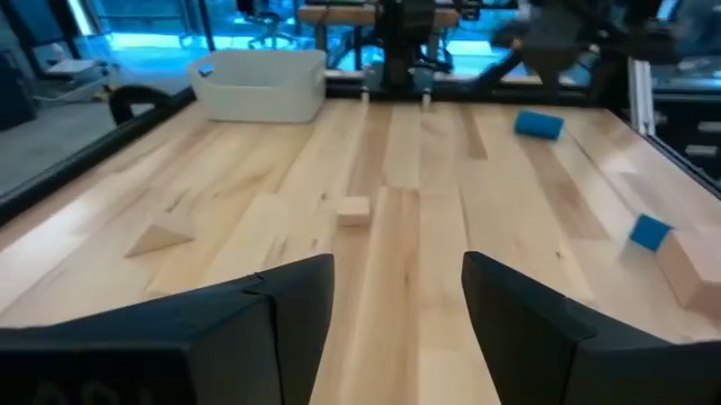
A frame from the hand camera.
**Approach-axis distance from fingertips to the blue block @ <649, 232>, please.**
0.198 m

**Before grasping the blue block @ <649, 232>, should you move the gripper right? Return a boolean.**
true

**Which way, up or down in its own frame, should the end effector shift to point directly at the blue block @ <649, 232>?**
down

